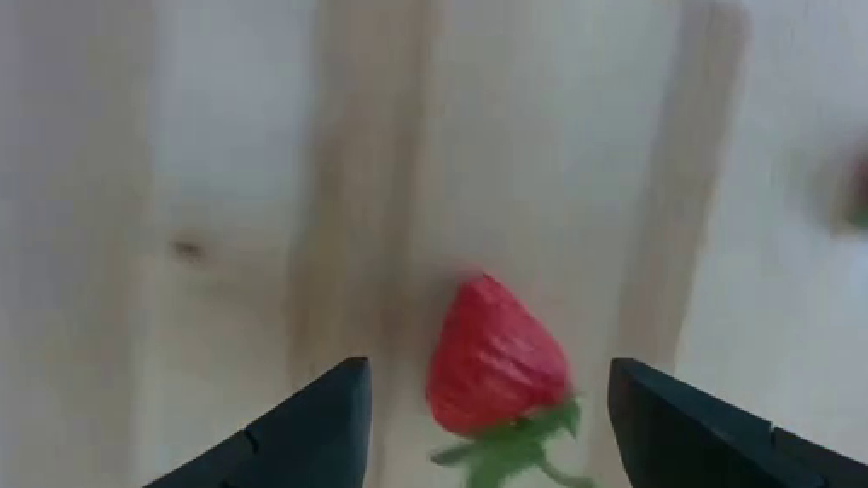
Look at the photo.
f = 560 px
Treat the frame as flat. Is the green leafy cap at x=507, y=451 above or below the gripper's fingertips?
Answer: below
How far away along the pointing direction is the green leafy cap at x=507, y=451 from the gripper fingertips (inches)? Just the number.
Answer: 0.4
